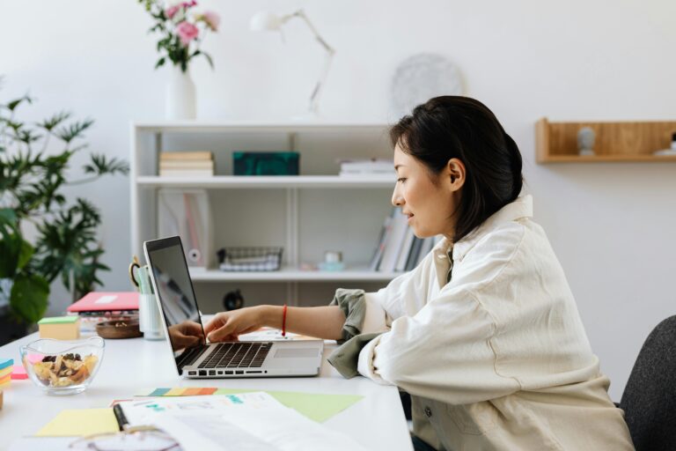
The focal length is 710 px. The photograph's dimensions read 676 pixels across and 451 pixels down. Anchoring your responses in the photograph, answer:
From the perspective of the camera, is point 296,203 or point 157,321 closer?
point 157,321

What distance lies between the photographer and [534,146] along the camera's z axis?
3.09 meters

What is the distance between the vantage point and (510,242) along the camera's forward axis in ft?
3.87

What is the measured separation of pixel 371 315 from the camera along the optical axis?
5.07ft

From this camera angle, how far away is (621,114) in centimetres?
309

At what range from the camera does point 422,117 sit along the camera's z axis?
51.6 inches

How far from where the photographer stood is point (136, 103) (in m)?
3.12

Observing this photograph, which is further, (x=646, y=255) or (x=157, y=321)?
(x=646, y=255)

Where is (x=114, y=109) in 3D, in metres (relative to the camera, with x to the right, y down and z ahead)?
(-0.98, -0.51, 3.12)

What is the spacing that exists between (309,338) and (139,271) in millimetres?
412

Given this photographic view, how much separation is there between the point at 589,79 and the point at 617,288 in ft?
3.00

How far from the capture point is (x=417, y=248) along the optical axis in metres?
2.85

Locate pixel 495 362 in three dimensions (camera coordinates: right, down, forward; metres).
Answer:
(0.25, 0.21, 1.12)

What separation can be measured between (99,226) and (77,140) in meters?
0.39

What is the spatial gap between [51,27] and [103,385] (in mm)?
2389

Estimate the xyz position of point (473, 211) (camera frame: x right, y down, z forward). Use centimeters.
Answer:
(24, -2, 128)

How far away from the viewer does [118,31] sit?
10.2 ft

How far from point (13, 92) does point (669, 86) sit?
2.86m

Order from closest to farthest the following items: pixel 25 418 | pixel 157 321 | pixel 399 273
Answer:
pixel 25 418 → pixel 157 321 → pixel 399 273

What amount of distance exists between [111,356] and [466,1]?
230 centimetres

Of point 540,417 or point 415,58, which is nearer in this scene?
point 540,417

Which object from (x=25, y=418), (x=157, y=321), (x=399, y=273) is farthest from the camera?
(x=399, y=273)

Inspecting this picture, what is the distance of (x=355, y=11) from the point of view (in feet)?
10.1
